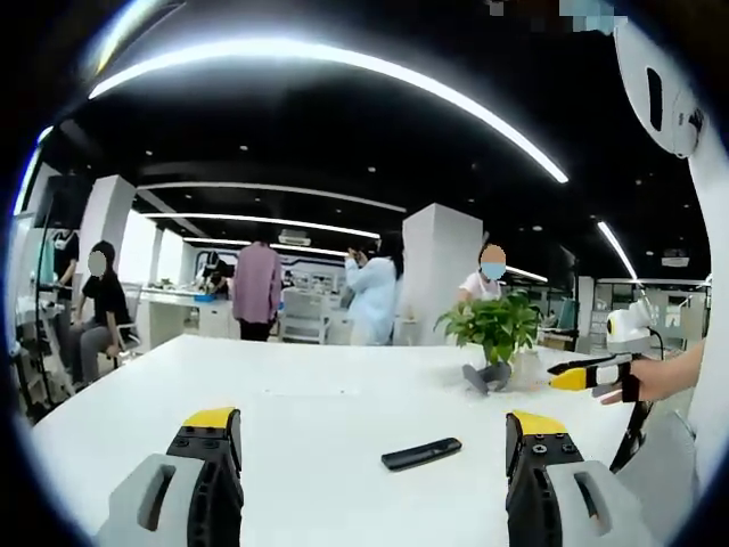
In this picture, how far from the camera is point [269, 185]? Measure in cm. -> 296.0 centimeters
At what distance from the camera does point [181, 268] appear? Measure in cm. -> 379.0 centimeters
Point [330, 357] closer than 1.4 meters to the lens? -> yes
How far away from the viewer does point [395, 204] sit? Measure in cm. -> 352.6 centimeters
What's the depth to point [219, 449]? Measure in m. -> 0.060 meters
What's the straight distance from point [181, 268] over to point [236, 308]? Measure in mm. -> 3520 millimeters
